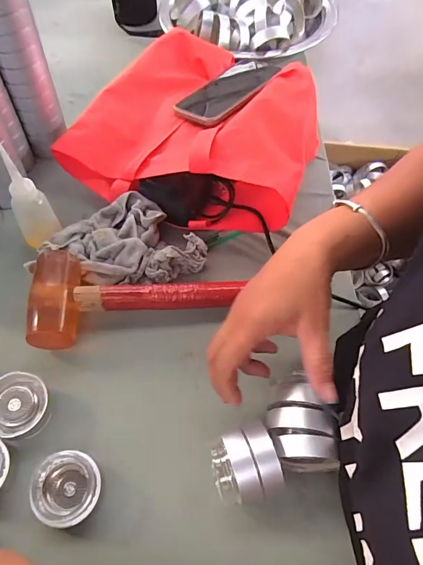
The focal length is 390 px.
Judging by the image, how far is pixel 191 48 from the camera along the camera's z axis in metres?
0.589

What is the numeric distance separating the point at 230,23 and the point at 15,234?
48.7 cm

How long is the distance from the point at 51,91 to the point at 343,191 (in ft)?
2.484

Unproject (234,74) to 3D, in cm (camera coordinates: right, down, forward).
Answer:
(3.0, -31.6, 63.1)

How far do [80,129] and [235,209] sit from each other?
250 millimetres

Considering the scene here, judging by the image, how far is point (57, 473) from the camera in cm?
33.9

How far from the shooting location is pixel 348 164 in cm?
109.0

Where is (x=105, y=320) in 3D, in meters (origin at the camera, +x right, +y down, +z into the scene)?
(-0.128, 0.048, 0.453)

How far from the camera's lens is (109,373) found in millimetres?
415

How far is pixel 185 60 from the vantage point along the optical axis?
0.590 metres

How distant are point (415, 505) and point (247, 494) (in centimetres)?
13.4

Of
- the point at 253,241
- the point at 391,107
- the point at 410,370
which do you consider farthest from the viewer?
the point at 391,107

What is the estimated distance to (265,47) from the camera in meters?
0.649

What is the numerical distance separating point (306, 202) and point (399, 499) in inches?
16.18

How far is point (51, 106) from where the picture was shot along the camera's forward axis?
1.826 feet

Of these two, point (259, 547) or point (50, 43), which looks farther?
point (50, 43)

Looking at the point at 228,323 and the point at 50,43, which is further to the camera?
the point at 50,43

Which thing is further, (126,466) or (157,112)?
(157,112)

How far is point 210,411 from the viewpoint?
398 mm

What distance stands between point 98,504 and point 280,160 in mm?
416

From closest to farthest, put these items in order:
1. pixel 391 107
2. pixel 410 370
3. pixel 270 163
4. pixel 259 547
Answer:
pixel 410 370, pixel 259 547, pixel 270 163, pixel 391 107

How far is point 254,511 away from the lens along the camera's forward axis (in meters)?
0.349

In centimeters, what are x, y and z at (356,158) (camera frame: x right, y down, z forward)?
(37.0, -31.5, 107.5)
